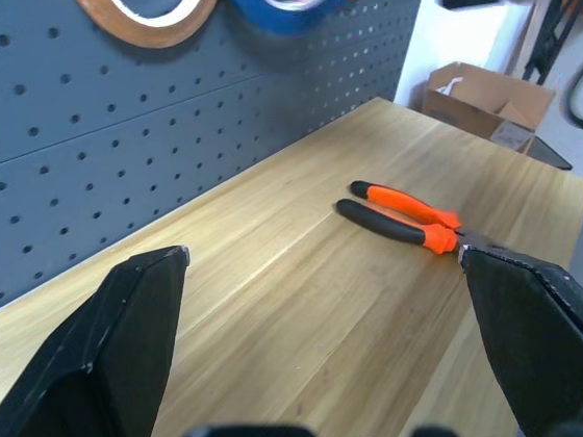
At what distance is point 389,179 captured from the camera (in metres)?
0.43

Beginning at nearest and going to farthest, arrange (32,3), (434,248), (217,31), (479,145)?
(32,3), (217,31), (434,248), (479,145)

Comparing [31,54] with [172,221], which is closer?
[31,54]

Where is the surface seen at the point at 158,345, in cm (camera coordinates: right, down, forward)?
(-2.7, 2.6, 8.3)

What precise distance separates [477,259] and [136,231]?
28.2 cm

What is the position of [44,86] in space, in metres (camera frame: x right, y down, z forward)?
(-0.132, -0.071, 0.219)

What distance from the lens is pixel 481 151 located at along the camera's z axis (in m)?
0.50

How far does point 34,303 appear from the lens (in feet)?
0.87

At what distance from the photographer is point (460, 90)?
113.7cm

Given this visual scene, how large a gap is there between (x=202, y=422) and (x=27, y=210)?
0.531 feet

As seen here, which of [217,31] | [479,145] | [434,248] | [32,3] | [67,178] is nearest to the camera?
[32,3]

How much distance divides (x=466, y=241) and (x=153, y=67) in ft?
0.88

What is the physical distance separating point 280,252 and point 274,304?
0.05 metres

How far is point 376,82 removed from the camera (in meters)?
0.56

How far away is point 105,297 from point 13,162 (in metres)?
0.20

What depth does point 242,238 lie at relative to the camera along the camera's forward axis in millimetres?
333

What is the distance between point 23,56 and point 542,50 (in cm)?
134.9

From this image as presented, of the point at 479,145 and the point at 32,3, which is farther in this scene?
the point at 479,145

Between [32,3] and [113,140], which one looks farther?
[113,140]

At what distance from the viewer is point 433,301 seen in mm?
305

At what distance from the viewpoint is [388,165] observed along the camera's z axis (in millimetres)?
447

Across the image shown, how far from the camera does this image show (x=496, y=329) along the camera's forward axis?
3.50 inches

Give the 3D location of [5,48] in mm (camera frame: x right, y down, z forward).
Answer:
(-137, -82, 197)
